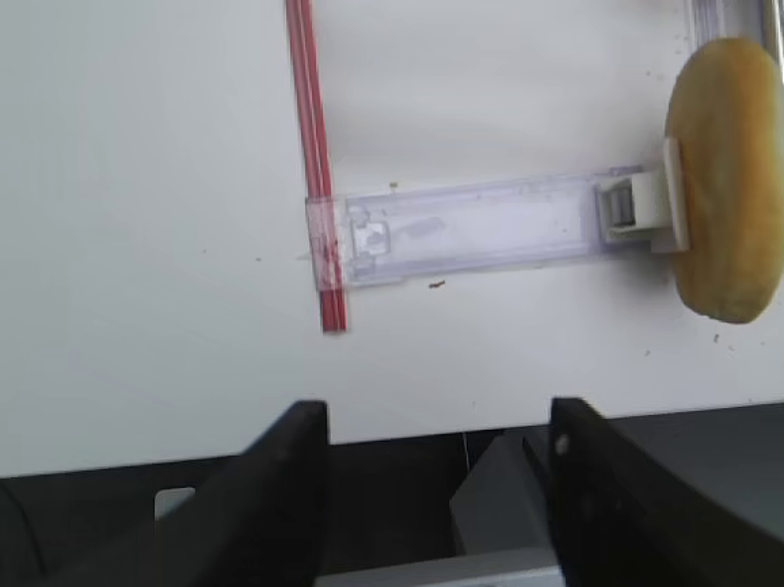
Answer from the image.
Tell me the sideways distance I'd have to cover to line up with the red strip near (332, 304). Answer in a sentence.
With respect to the gripper tips, the lateral displacement of the red strip near (332, 304) is 1.7 inches to the left.
For this image, determine the depth of the red strip near (332, 304). Answer in a sentence.
Relative to the camera, the red strip near (332, 304) sits at a depth of 11.1 inches.
